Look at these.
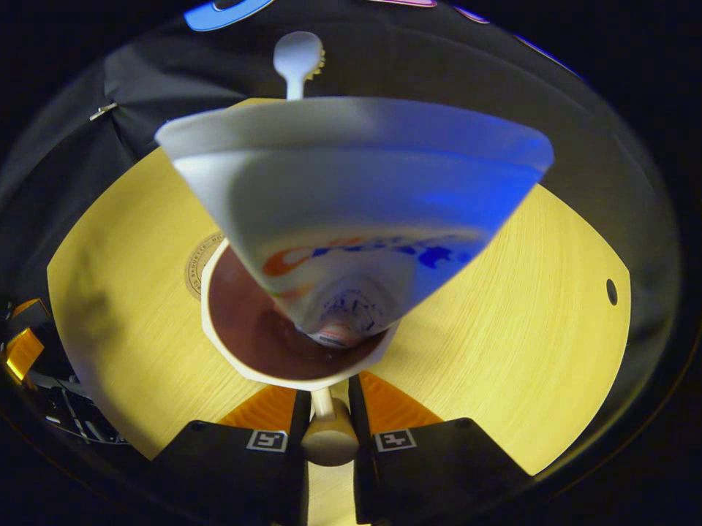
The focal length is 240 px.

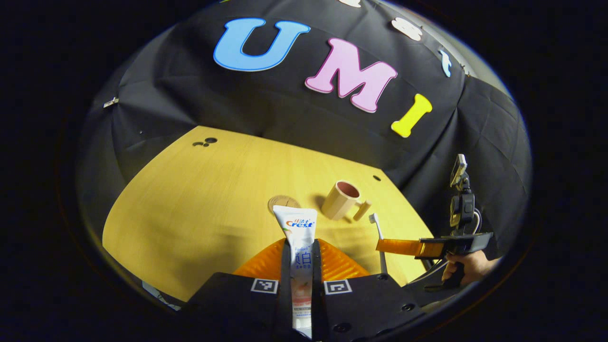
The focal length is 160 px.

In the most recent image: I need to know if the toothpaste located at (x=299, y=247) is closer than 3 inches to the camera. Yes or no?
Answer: No
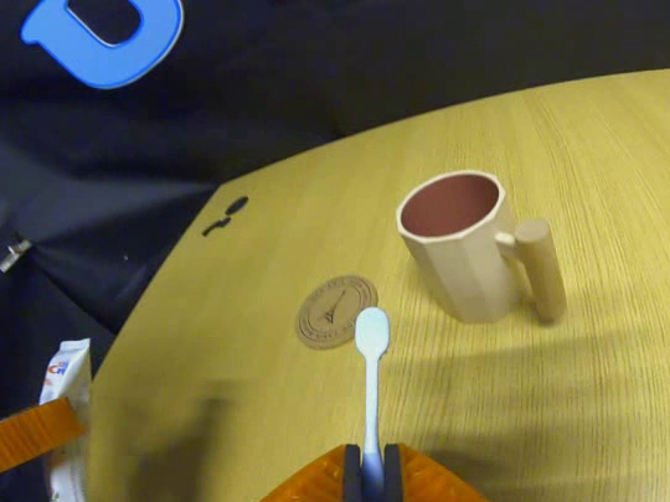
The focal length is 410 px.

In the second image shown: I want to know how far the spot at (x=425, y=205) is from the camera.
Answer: 33.6 inches
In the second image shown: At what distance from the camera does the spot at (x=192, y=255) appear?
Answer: 7.4 inches
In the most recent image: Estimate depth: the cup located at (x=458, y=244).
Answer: 9.2 inches
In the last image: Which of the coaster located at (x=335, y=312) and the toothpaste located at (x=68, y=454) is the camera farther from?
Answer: The coaster
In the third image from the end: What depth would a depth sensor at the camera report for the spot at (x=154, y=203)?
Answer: 10.7 inches
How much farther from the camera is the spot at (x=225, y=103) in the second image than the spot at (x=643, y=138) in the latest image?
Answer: 6.6 inches
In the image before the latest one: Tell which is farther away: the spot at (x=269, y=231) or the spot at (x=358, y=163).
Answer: The spot at (x=358, y=163)
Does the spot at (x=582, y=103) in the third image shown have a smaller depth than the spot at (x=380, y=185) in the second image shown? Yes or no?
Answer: Yes
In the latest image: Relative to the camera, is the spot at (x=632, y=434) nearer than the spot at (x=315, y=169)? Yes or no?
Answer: Yes
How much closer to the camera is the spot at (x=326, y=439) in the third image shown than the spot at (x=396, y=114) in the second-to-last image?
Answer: 12.8 inches
